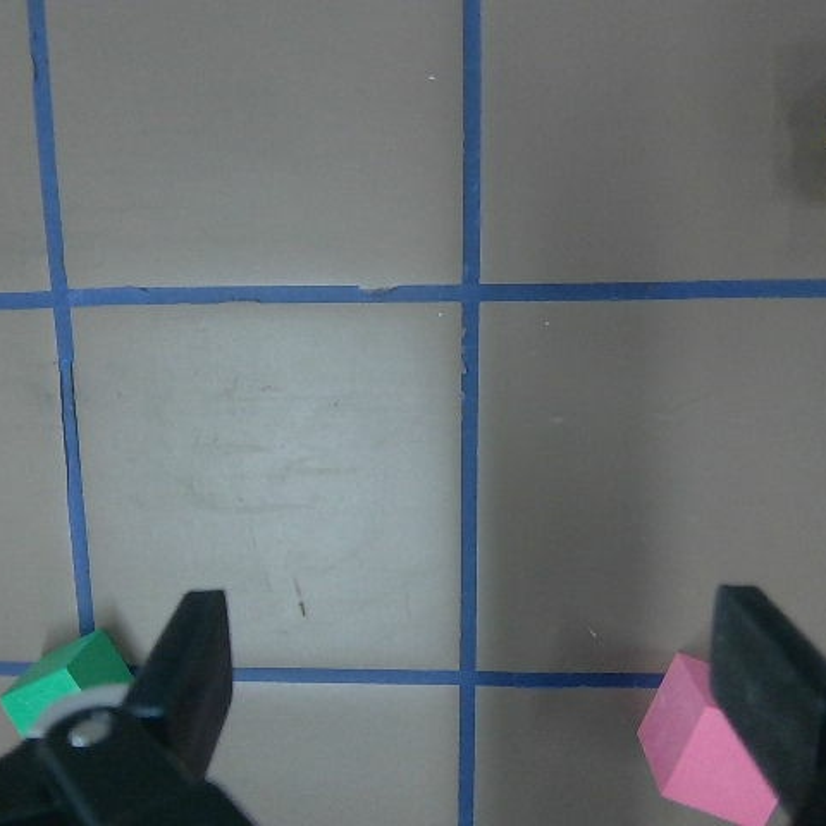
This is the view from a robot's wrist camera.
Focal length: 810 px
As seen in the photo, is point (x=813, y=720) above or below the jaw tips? below
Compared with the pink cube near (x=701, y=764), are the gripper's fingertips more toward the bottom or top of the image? top
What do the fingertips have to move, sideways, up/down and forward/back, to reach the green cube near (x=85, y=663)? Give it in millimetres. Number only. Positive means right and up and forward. [-214, -178, +290]
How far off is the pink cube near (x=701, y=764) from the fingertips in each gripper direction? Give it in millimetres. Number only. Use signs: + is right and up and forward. [+139, -205, +240]
